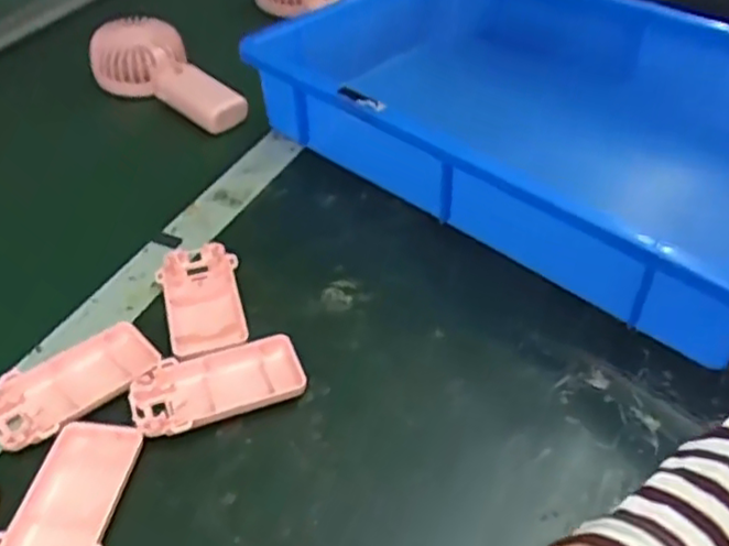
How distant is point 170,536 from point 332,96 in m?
0.316

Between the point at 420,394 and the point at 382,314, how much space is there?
72 mm

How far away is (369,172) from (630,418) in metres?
0.270

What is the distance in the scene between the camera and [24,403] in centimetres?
41.8

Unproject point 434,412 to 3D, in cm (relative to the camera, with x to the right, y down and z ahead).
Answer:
(4.0, 8.0, 41.9)

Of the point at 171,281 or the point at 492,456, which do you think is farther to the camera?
the point at 171,281

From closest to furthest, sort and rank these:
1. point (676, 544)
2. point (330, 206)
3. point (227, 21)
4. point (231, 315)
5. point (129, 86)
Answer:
point (676, 544), point (231, 315), point (330, 206), point (129, 86), point (227, 21)

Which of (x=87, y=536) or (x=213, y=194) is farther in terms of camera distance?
(x=213, y=194)

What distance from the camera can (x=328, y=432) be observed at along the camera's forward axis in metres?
0.409

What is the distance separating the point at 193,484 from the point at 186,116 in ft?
1.282

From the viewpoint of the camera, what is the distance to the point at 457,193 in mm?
502

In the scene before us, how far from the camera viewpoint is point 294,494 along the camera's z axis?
38.3cm

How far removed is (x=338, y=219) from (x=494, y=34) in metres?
0.320

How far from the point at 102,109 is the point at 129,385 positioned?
14.86 inches

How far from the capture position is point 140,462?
1.304 feet

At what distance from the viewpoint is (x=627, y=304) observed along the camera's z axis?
449mm

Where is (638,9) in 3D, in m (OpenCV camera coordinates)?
(0.256, -0.247, 0.674)

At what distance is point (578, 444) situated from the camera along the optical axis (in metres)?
0.397

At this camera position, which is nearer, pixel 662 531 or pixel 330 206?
pixel 662 531

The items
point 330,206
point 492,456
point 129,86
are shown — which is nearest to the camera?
point 492,456

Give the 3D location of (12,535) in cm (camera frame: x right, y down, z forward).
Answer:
(-17.3, 12.9, 36.0)

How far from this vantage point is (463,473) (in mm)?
389

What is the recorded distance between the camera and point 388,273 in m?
0.501
